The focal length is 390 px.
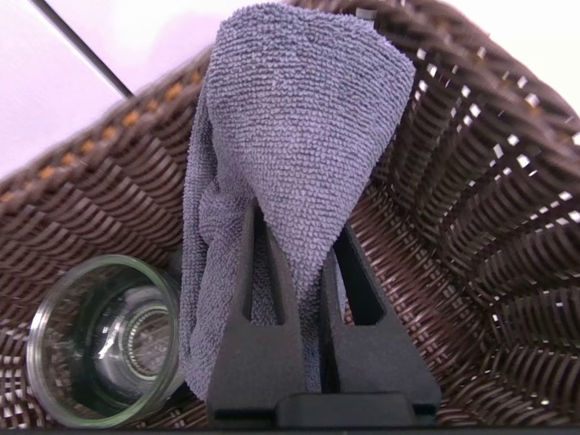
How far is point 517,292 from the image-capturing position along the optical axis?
165 millimetres

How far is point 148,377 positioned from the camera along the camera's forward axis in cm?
19.6

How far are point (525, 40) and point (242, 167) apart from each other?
9.25 inches

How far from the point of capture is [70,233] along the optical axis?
176 mm

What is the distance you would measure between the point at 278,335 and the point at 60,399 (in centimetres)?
14.5

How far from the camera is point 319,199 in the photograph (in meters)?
0.102

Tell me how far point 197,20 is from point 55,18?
1.93 inches

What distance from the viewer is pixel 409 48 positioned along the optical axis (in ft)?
0.497

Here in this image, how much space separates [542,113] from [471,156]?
0.105 feet

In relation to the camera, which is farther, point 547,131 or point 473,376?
point 473,376

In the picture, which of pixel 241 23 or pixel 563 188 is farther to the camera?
pixel 563 188

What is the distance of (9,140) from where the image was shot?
14.4 centimetres

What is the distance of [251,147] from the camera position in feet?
0.328

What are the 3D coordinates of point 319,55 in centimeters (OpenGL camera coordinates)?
(0.7, 3.9, -9.5)

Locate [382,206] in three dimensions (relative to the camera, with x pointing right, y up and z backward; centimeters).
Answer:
(5.1, 0.6, -21.8)

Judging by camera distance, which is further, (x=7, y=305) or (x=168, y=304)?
(x=7, y=305)

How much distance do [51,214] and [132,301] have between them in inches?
2.56

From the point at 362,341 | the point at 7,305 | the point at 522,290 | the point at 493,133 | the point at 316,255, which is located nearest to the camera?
the point at 362,341

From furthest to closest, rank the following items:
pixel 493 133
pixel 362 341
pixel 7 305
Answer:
1. pixel 7 305
2. pixel 493 133
3. pixel 362 341

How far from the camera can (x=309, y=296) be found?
0.339 ft

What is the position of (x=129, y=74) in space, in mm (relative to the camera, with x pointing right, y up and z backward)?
(-63, 56, -148)

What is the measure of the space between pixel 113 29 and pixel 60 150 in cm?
5.4

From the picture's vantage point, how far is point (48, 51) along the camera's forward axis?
0.125 meters
